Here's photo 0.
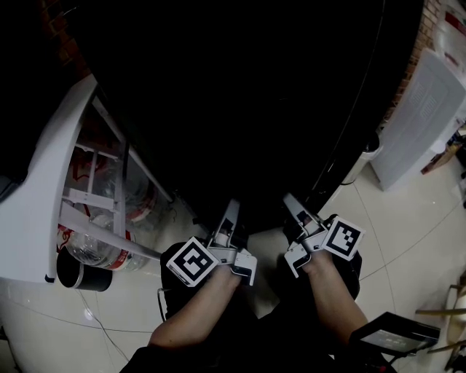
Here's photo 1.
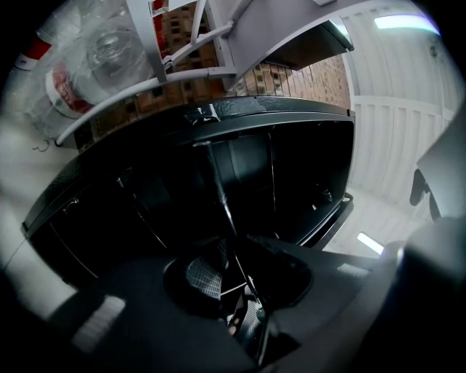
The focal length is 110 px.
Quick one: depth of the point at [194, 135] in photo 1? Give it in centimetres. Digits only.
9.5
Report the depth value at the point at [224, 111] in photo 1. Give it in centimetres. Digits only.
9.7
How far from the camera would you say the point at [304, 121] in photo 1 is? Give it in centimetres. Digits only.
13.9
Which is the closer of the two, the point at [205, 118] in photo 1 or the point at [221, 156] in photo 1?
point at [205, 118] in photo 1
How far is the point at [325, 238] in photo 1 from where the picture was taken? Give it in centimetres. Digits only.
26.9
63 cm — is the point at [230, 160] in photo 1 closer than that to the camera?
Yes
